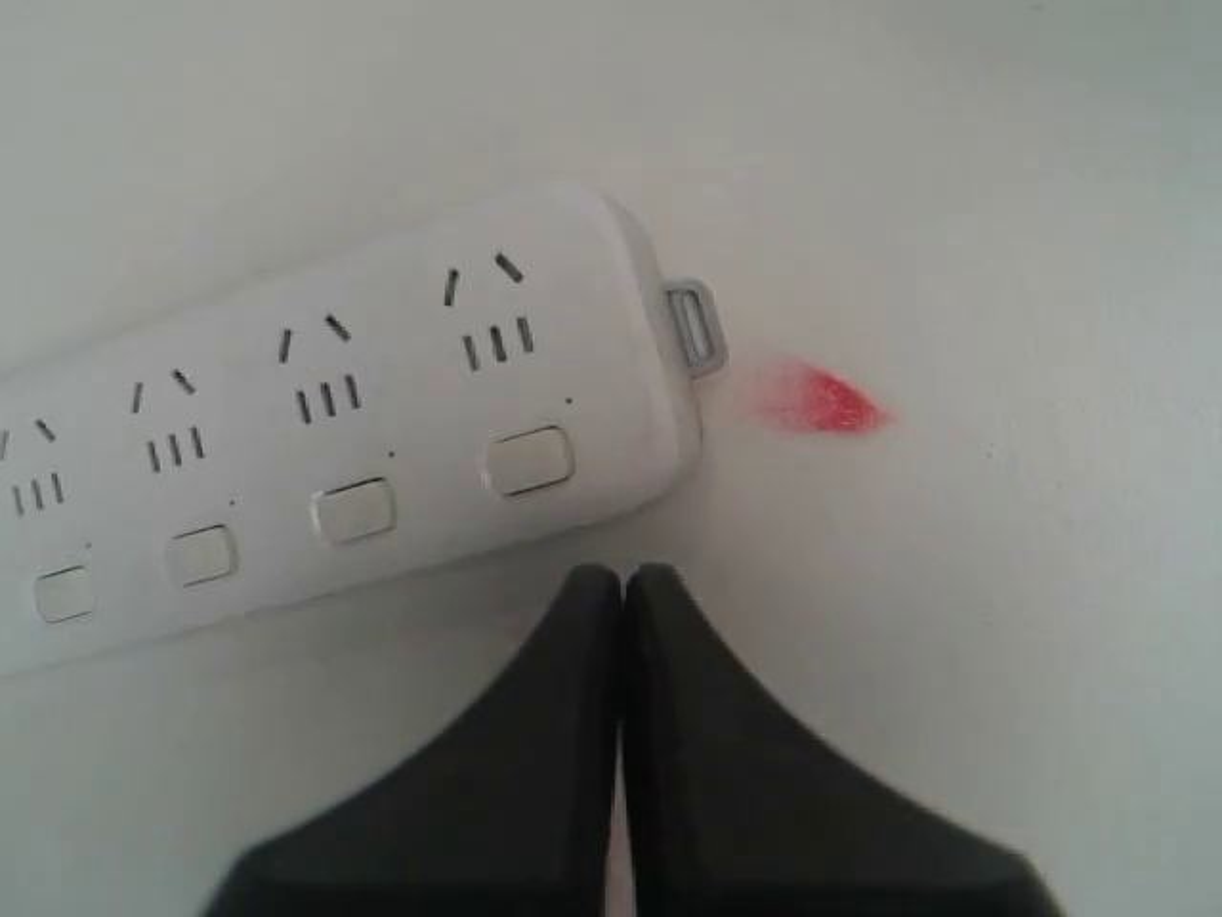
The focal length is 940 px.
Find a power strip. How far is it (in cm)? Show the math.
Location: (464, 386)
Opposite edges: (297, 273), (380, 577)
Apparent size = √((380 - 297)² + (577 - 273)²) = 315 px
True size ≈ 6.9 cm
Distance from the camera = focal length · true size / apparent size = 940 · 6.9 / 315 = 20.6 cm
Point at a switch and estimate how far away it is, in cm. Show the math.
Location: (524, 463)
Opposite edges: (486, 473), (569, 450)
Apparent size = √((569 - 486)² + (473 - 450)²) = 86 px
True size ≈ 1.8 cm
Distance from the camera = focal length · true size / apparent size = 940 · 1.8 / 86 = 19.7 cm
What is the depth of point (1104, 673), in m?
0.188
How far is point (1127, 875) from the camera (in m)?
0.187
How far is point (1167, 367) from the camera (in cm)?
18.3
